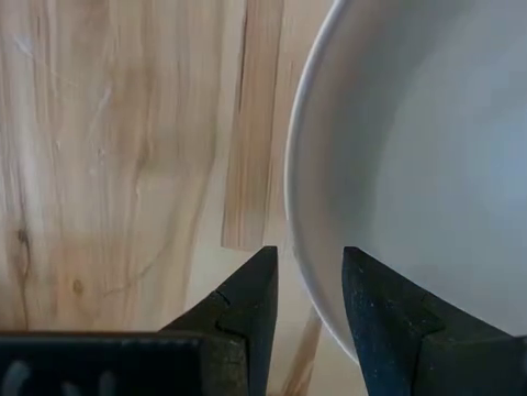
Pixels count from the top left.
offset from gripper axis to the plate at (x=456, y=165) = 5.1 cm to the right, then 2.5 cm up
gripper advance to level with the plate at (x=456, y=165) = 2.4 cm
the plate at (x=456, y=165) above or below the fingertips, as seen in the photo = above
